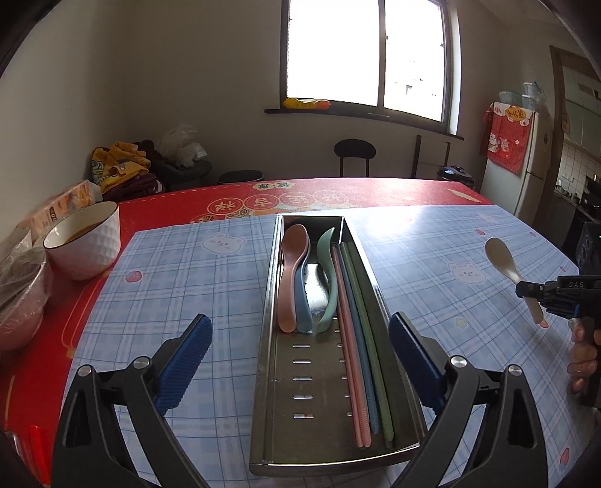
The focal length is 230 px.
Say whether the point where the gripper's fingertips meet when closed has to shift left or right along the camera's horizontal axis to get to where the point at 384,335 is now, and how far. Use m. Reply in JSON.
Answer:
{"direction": "right", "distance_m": 0.064}

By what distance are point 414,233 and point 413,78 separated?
5.416ft

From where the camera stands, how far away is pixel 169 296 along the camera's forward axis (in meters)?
0.226

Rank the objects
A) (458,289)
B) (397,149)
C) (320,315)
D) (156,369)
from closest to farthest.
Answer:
(156,369) → (320,315) → (458,289) → (397,149)

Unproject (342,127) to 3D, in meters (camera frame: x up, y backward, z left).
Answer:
(0.715, -1.200, -0.256)

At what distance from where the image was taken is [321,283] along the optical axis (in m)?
0.253

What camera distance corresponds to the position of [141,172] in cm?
61.8

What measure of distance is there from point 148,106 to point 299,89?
88.1cm

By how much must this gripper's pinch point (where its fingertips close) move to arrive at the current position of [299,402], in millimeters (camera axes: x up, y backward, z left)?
(-76, -11, -1)

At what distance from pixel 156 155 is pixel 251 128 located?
521mm

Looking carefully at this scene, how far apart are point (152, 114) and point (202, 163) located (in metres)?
0.463

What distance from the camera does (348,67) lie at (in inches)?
43.69

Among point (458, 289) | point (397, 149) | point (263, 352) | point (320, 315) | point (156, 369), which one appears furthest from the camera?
point (397, 149)

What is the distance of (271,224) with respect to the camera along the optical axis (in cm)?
36.8

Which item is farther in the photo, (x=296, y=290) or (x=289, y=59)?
(x=289, y=59)

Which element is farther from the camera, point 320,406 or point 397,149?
point 397,149

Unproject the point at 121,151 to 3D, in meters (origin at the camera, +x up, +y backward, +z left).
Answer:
(0.384, -0.643, 0.691)

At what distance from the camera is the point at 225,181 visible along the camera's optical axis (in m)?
1.037

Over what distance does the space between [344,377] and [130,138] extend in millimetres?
1403

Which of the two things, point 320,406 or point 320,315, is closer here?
point 320,406

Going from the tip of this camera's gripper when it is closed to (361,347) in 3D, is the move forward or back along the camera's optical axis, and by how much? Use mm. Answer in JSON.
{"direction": "forward", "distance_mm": 47}

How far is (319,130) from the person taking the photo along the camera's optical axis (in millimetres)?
1182

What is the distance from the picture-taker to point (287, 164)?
1.239m

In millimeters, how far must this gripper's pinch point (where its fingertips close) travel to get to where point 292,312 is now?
68

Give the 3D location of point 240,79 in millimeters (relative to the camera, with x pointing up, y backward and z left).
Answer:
(885, -937, 303)

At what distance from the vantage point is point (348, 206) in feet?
1.451

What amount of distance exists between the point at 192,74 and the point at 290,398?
1.348 m
